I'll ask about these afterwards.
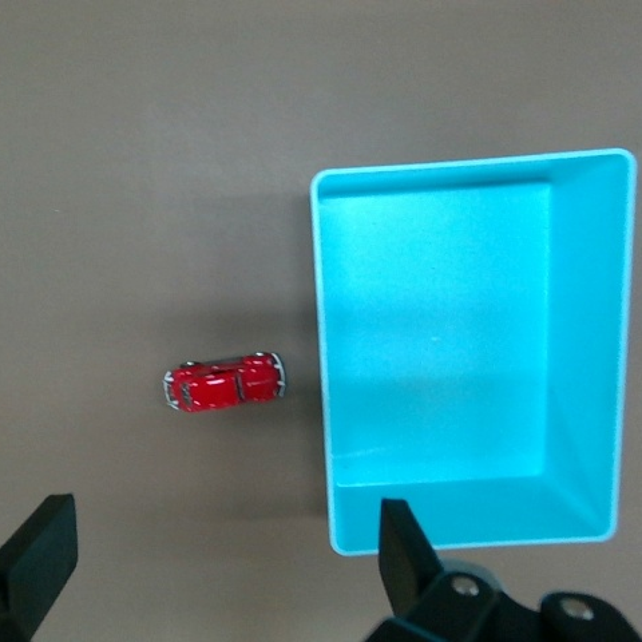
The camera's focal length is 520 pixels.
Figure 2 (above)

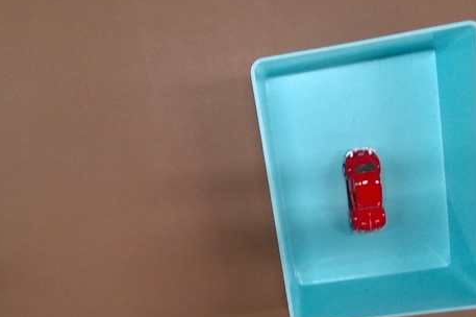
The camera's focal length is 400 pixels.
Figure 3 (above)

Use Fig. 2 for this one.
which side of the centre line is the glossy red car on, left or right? left
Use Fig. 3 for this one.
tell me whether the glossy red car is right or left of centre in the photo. right
